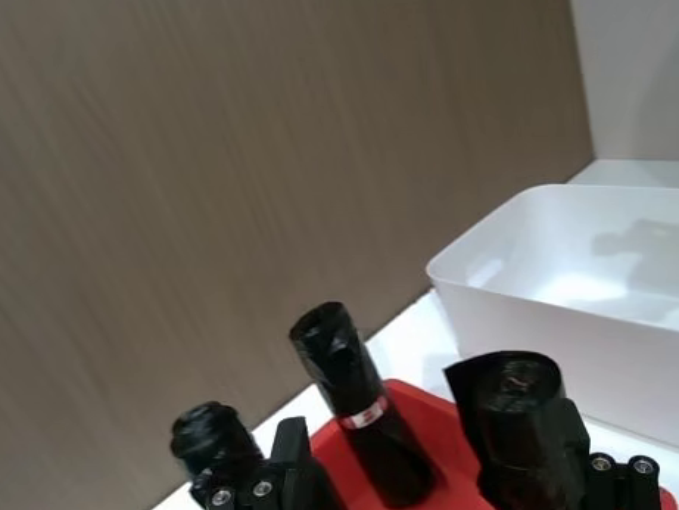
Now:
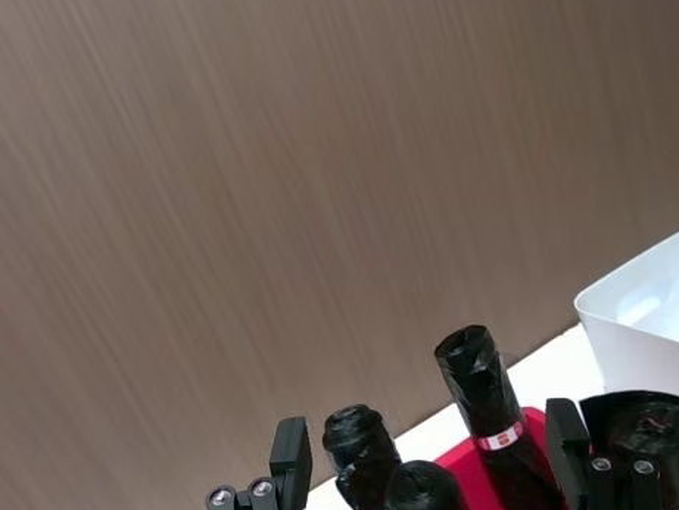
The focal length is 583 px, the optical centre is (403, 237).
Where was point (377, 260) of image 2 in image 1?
[219, 242]
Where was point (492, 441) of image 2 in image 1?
[357, 419]
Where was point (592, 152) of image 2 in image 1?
[433, 120]
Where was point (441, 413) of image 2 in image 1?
[300, 397]
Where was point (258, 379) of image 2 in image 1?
[88, 388]
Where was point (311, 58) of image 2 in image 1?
[123, 18]
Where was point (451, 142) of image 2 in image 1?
[290, 112]
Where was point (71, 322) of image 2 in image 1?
out of view
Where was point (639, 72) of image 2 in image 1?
[472, 41]
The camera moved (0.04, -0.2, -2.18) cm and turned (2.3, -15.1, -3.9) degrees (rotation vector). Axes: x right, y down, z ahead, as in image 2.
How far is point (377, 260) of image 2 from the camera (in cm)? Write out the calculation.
In image 1: (219, 242)
Lens distortion: small
Corrected for the turn = (219, 242) rotated by (-2.3, 15.1, 3.9) degrees = (378, 258)
Shift in y = 258 − 260 = -2 px, too small to triangulate
Estimated depth ≈ 57.9 cm
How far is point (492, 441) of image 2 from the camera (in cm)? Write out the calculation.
In image 1: (357, 419)
Lens distortion: small
Corrected for the turn = (357, 419) rotated by (-2.3, 15.1, 3.9) degrees = (499, 449)
Shift in y = 449 − 441 = 8 px, too small to triangulate
Estimated depth ≈ 40.8 cm
